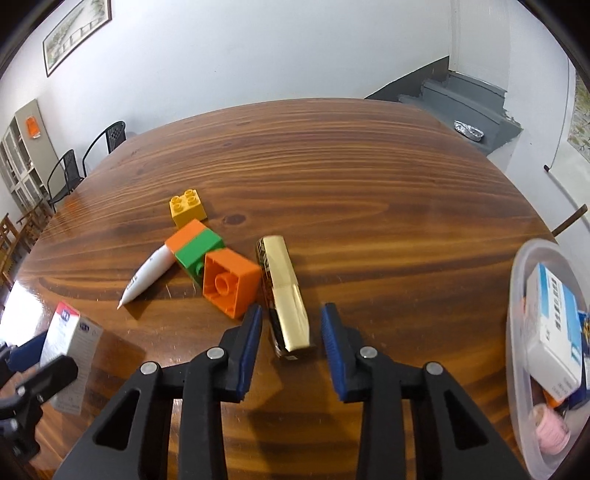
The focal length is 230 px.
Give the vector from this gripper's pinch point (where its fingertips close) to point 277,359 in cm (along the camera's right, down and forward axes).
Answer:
(-0.9, 2.7, -0.6)

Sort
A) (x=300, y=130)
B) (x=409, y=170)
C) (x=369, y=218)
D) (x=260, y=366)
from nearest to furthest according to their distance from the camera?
(x=260, y=366), (x=369, y=218), (x=409, y=170), (x=300, y=130)

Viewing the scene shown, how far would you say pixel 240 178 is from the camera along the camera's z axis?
25.7 cm

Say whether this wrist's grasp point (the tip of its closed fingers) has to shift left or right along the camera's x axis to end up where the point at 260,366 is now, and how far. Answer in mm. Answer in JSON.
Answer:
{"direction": "left", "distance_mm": 19}

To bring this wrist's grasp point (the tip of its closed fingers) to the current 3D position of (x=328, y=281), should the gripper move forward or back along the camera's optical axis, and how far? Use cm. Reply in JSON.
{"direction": "forward", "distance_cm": 2.7}

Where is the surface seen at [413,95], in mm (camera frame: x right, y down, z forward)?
(1021, -1308, 1348)

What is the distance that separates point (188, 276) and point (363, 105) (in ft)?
1.859

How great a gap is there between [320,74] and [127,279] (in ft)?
5.997

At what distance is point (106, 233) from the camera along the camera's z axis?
0.223 m

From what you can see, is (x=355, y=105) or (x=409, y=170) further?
(x=355, y=105)

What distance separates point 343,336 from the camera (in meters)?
0.092

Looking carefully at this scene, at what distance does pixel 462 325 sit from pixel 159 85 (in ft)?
7.361

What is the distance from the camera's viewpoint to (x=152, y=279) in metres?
0.157

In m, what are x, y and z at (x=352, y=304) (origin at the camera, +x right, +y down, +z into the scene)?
(0.040, 0.035, 0.143)

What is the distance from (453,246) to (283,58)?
1789 millimetres

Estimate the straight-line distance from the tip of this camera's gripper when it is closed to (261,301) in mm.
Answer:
26

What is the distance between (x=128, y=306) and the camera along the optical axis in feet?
0.500

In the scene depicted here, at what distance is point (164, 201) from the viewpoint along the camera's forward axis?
9.75 inches

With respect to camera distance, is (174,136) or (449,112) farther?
(449,112)

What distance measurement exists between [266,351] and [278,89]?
6.081 ft

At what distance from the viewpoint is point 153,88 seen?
4.230ft

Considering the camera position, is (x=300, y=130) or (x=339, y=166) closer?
(x=339, y=166)

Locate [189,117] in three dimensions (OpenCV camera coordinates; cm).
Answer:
(-30.9, -40.8, 55.2)

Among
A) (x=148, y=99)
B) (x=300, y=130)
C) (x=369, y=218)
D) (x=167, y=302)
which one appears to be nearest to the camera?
(x=167, y=302)

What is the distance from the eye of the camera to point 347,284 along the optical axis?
153 millimetres

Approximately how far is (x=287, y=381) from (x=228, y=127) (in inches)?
18.27

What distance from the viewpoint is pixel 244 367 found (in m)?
0.074
